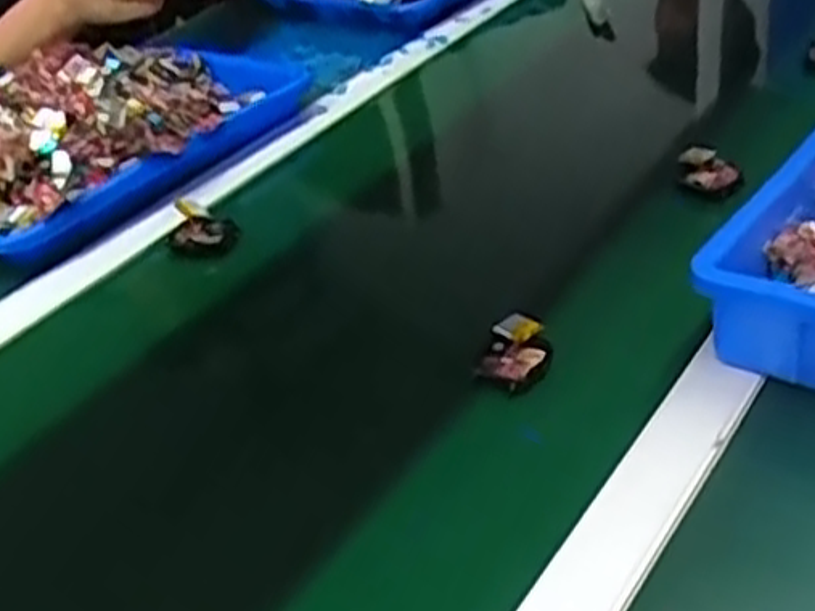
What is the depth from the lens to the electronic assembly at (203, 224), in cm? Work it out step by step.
Edge pixels: (169, 236), (238, 236)
True size across the view: about 5.0 cm
Apparent size = 238 - 169 = 69 px
Focal length: about 1080 px
Distance from the camera = focal length * true size / apparent size = 1080 * 5.0 / 69 = 78.3 cm
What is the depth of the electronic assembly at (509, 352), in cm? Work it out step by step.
Edge pixels: (531, 316), (505, 389)
True size across the view: about 4.4 cm
Apparent size = sqrt((531 - 505)^2 + (389 - 316)^2) = 77 px
Distance from the camera = focal length * true size / apparent size = 1080 * 4.4 / 77 = 61.7 cm
